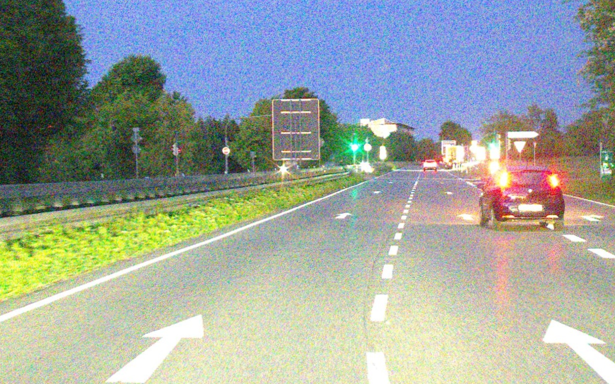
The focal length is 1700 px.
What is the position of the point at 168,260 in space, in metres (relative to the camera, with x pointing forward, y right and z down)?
(25.17, -2.05, 1.01)

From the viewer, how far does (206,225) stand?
112 ft

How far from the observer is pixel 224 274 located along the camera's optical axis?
889 inches

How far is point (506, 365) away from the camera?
12884 mm

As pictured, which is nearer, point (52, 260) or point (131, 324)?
point (131, 324)

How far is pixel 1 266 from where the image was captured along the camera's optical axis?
59.0 ft

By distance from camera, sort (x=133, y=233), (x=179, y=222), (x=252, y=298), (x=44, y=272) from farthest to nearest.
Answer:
(x=179, y=222)
(x=133, y=233)
(x=44, y=272)
(x=252, y=298)

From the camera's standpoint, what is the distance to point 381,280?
21.7 meters

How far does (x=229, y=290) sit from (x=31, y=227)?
4.48 m

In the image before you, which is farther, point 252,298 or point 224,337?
point 252,298

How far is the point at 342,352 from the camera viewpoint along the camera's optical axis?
44.7 ft

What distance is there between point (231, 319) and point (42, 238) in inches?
268

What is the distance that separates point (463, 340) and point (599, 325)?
215cm

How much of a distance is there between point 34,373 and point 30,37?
218 feet

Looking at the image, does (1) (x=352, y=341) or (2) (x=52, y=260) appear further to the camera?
(2) (x=52, y=260)

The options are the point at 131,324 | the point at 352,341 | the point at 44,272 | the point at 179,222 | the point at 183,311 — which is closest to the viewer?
the point at 352,341

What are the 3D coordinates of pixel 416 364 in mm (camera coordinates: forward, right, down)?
(12942, 828, 1303)

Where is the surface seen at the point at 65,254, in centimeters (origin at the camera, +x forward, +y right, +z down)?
(2145, -305, 79)

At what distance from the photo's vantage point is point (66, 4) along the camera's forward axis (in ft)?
261

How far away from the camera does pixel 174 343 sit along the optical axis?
1412 centimetres

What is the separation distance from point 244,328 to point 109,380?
360 centimetres

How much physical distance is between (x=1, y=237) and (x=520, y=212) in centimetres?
1907

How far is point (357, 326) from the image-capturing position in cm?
1578
